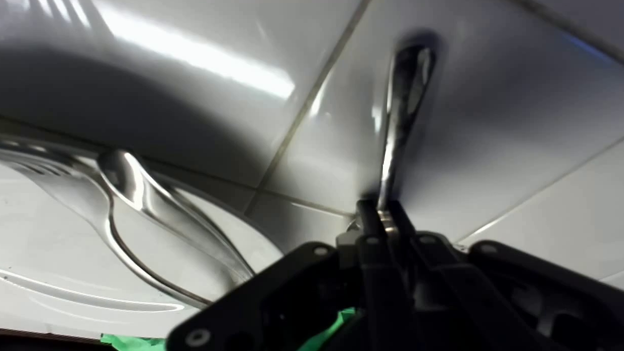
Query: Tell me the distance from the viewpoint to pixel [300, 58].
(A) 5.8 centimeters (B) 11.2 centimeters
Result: B
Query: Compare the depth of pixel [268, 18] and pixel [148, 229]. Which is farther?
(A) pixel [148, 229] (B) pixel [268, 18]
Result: A
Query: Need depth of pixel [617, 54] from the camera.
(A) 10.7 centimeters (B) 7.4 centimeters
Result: A
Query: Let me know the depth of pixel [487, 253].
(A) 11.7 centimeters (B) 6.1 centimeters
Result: A
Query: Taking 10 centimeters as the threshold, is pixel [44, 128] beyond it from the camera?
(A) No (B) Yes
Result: B
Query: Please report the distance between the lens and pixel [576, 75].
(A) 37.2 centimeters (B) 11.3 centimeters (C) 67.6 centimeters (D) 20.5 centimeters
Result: B
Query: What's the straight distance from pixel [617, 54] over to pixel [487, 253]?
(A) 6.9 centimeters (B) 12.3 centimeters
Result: A
